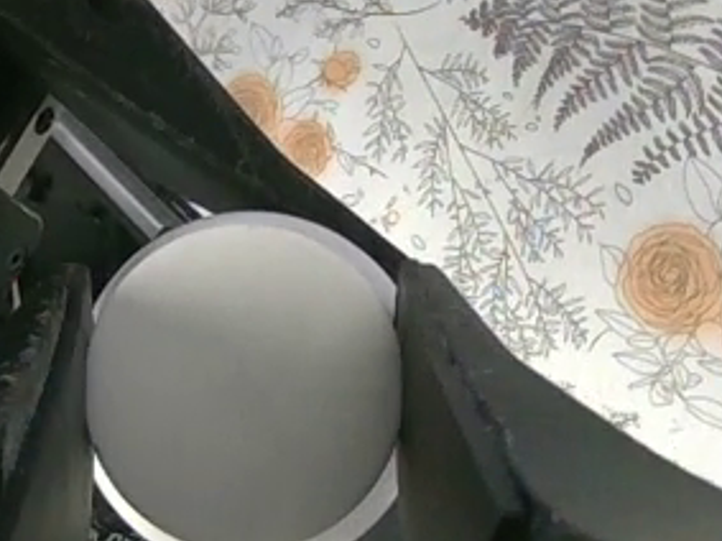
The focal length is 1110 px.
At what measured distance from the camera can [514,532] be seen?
6.9 cm

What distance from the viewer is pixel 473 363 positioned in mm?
108

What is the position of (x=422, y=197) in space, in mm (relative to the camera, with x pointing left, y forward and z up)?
(-25, 472, 31)

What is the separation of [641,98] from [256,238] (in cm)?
31.6

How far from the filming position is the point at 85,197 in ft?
1.870

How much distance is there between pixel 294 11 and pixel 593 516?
466 millimetres

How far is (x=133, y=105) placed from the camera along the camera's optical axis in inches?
6.57

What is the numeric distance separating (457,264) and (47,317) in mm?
351

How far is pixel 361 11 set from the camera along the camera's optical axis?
492 mm

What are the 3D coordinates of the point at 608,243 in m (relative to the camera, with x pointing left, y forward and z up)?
(-0.092, 0.427, 0.011)

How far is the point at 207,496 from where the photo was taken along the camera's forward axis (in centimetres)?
13.0

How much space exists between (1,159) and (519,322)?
28.4 centimetres

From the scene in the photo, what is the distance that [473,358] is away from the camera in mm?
109

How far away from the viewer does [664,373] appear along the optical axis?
16.32 inches

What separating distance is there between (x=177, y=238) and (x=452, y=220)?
33.6 centimetres

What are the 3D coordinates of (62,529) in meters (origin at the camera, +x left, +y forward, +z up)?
(0.027, 0.101, -0.023)

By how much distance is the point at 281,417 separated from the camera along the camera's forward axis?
0.431 ft

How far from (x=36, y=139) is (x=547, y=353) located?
0.897 feet
